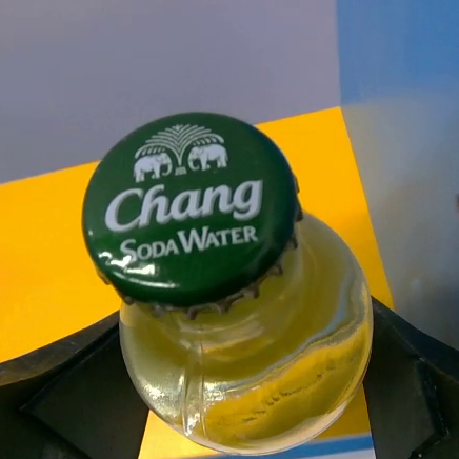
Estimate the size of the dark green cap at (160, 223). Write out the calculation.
Physical size ≈ 3.7 cm
Edge pixels: (92, 258), (286, 161)
Apparent size = √((286 − 92)² + (258 − 161)²) = 217 px
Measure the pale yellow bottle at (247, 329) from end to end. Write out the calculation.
Physical size ≈ 7.4 cm
Edge pixels: (176, 115), (287, 447)
Apparent size = √((287 − 176)² + (447 − 115)²) = 350 px
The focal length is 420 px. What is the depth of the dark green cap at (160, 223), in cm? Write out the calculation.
Depth = focal length × physical size / apparent size = 420 × 3.7 / 217 = 7.2 cm
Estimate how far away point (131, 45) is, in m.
0.355
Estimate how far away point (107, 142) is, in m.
0.448
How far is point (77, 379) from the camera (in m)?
0.083
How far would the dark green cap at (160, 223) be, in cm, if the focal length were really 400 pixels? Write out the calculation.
Depth = focal length × physical size / apparent size = 400 × 3.7 / 217 = 6.8 cm
